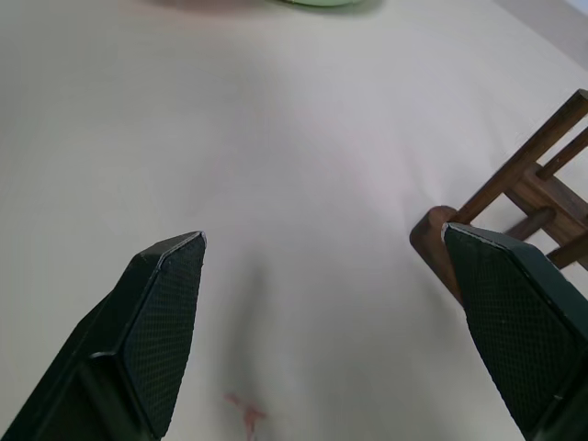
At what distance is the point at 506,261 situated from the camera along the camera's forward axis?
2.88 inches

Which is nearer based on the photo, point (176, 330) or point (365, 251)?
point (176, 330)

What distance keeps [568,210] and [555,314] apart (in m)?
0.20

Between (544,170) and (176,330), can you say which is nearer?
(176,330)

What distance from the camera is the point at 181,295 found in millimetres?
83

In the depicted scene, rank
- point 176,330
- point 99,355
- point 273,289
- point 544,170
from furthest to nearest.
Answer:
point 544,170, point 273,289, point 176,330, point 99,355

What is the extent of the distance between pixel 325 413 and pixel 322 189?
10.9cm

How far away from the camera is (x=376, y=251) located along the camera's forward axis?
0.18 meters

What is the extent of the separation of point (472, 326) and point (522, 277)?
25mm

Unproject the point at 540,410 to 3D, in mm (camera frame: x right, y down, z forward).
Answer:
(45, 34, 64)

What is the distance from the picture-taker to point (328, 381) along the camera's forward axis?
139mm

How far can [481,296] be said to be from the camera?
0.274ft

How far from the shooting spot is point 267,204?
18.1 centimetres

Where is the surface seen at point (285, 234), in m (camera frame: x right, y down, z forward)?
(-0.002, 0.007, 0.173)

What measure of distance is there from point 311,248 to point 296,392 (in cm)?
6.4

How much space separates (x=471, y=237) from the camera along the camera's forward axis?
3.44 inches

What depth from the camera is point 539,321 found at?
6.4 centimetres

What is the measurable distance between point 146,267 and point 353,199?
0.14 m

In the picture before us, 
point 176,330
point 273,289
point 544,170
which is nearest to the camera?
point 176,330

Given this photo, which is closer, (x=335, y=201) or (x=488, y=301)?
(x=488, y=301)

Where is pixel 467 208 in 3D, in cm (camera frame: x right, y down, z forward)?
(8.3, -0.6, 16.9)

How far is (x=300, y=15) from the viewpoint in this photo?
308 mm
